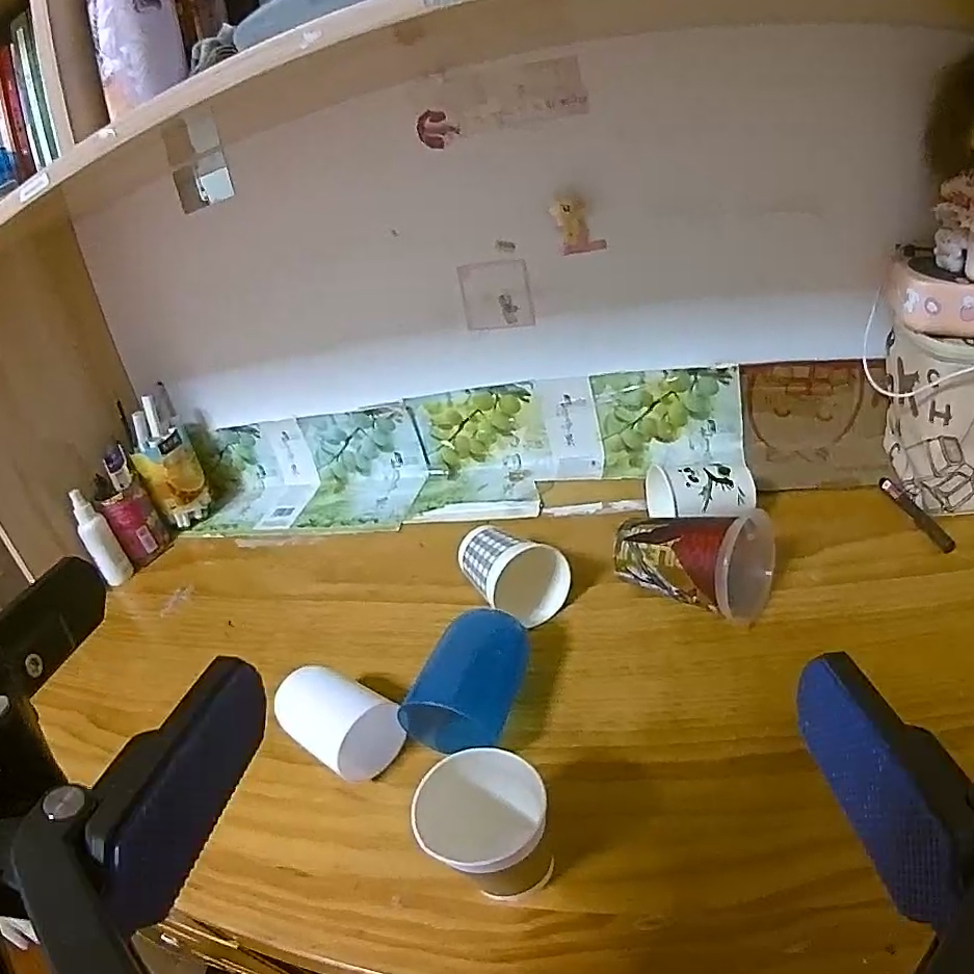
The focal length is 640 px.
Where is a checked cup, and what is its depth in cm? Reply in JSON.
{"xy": [515, 575], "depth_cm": 49.2}
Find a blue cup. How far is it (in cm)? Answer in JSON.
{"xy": [468, 682], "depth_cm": 40.1}
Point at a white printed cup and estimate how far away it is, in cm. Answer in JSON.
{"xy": [699, 490], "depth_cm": 53.1}
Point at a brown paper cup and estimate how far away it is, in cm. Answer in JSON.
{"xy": [483, 822], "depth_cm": 28.8}
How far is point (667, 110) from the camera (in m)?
0.497
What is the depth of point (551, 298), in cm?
61.8
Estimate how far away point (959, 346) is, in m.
0.427
